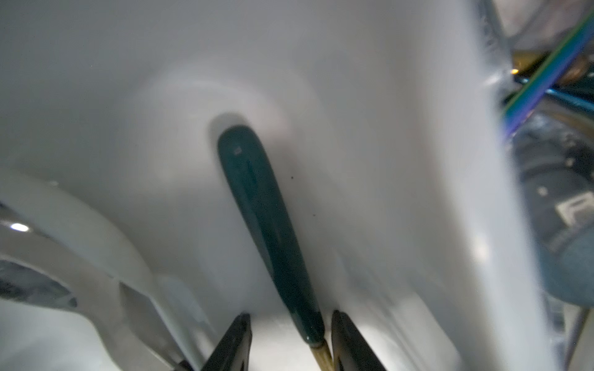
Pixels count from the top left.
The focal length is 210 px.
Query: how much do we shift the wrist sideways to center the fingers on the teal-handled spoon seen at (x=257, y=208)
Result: Left: 1.2 centimeters
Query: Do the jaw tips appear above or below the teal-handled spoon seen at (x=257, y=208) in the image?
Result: Below
